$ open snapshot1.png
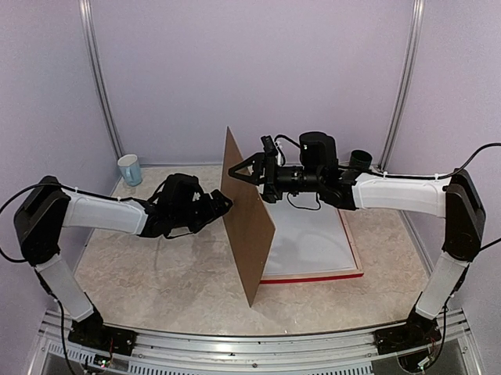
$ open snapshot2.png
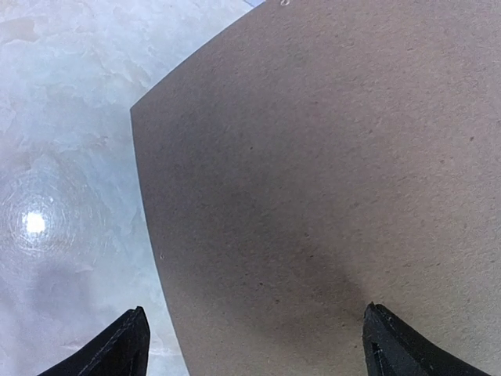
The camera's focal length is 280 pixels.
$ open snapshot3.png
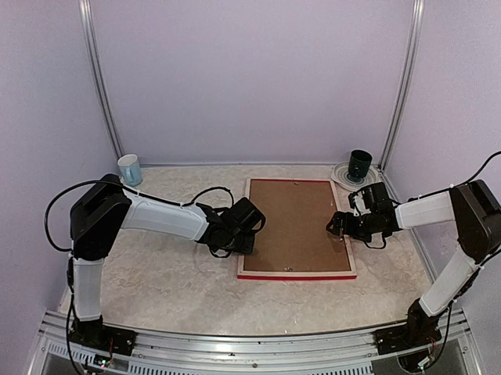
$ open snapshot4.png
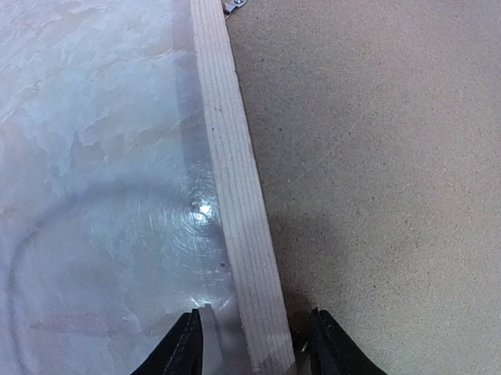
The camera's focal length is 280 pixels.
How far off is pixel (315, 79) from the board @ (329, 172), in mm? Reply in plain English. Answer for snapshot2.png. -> About 42 mm apart.
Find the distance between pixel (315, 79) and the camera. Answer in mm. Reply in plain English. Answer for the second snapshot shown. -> Estimated at 113 mm.
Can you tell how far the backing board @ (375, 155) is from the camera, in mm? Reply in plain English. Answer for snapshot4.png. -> 109 mm.
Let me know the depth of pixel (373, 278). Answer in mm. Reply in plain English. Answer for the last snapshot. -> It's roughly 99 mm from the lens.
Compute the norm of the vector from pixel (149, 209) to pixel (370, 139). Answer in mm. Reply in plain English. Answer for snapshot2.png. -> My estimate is 143 mm.
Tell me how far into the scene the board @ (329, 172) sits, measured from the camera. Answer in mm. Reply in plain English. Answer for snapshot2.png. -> It's 112 mm away.
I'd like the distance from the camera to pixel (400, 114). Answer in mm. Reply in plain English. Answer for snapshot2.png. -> It's 94 mm away.
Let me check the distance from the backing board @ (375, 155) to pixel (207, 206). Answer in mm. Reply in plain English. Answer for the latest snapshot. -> roughly 75 mm
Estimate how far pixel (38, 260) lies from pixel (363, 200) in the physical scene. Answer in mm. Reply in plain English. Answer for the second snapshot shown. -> Just about 176 mm.
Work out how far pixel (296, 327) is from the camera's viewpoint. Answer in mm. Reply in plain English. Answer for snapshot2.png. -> Maybe 116 mm.
